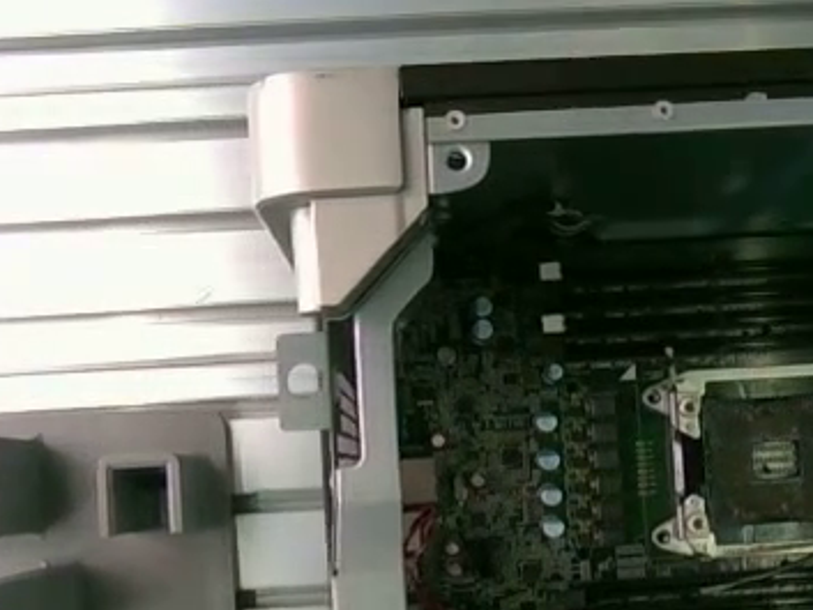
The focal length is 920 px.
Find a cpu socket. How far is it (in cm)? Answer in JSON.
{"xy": [770, 454], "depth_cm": 36.3}
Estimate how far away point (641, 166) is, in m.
0.25
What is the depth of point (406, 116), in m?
0.22
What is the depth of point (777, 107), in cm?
21.7
